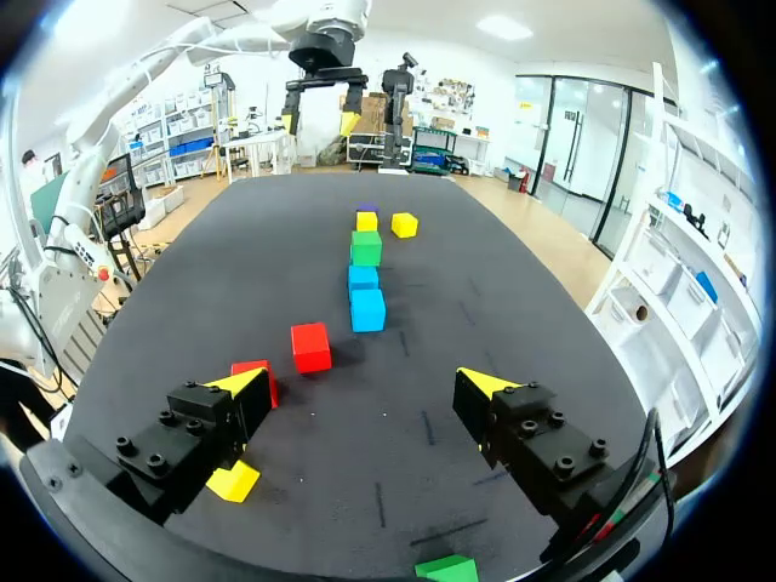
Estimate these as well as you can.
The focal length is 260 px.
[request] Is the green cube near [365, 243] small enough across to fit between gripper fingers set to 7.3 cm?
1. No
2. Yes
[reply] 2
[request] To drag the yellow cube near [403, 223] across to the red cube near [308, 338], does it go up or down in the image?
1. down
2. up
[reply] 1
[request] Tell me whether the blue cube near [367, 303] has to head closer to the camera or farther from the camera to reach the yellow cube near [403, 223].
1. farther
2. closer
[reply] 1
